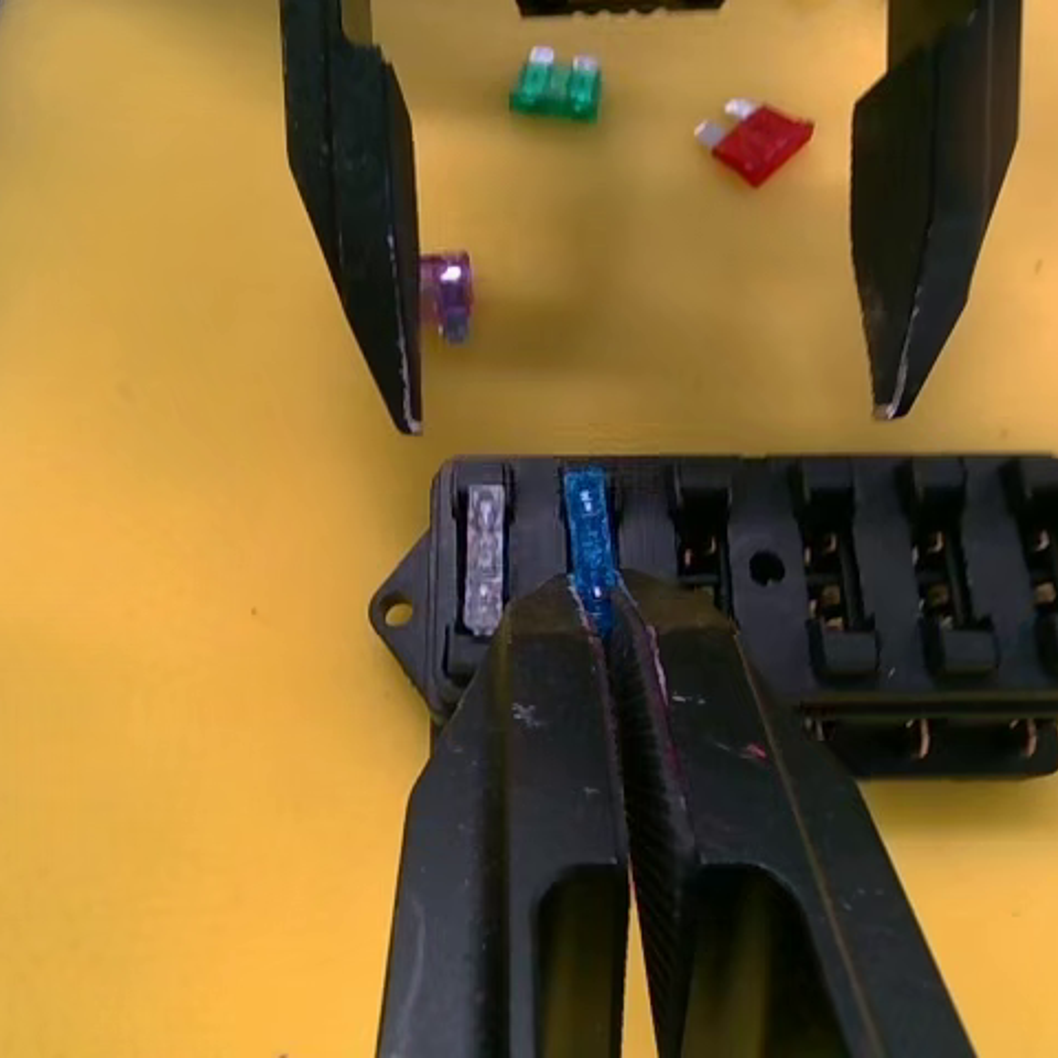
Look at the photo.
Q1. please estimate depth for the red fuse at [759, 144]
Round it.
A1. 17 cm

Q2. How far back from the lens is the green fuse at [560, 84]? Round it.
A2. 18 cm

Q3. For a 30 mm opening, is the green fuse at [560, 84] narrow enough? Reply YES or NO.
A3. YES

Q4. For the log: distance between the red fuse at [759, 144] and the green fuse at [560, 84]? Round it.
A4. 4 cm

